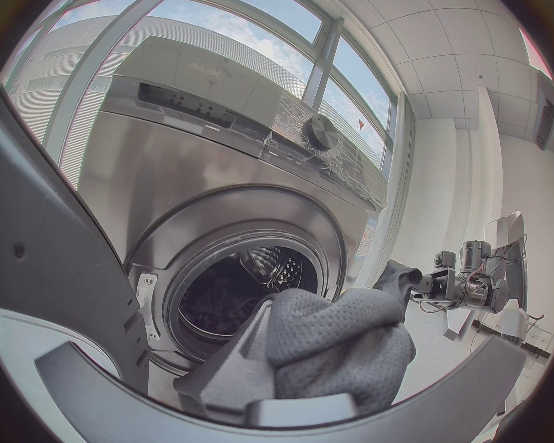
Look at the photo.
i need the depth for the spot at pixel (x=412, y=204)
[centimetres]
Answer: 177.0
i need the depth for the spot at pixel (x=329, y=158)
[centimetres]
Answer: 23.1
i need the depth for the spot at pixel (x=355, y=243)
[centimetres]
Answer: 34.2
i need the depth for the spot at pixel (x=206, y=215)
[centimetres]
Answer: 18.0
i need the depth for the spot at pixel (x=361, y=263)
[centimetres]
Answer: 38.5
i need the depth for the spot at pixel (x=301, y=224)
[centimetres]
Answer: 25.8
